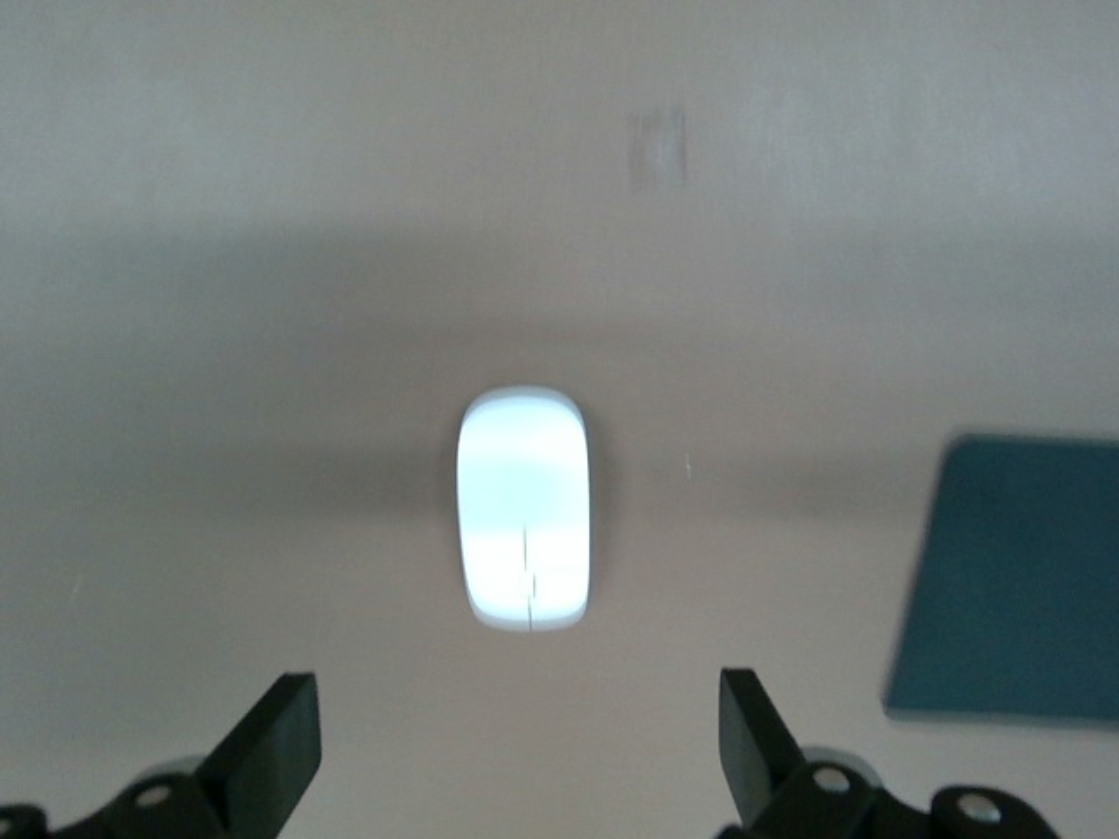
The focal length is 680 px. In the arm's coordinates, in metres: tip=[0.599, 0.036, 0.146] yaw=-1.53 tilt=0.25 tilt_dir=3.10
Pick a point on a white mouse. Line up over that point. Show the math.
White mouse: at (521, 437)
Where the gripper would land: (547, 454)
Error right in the image: about -0.012 m
Error up in the image: about 0.008 m
Image right, in the arm's axes = (cos(yaw), sin(yaw)) = (cos(-1.53), sin(-1.53)) = (0.041, -0.999)
Image up, in the arm's axes = (-sin(yaw), cos(yaw)) = (0.999, 0.041)
Move = error right * image right + error up * image up = -0.012 * (0.041, -0.999) + 0.008 * (0.999, 0.041) = (0.008, 0.012) m
New position = tip + move = (0.599, 0.036) + (0.008, 0.012) = (0.607, 0.048) m
Distance to move = sqrt(0.008^2 + 0.012^2) = 0.014 m
Already lined up (within 0.02 m)? 0.014 < 0.02, so yes
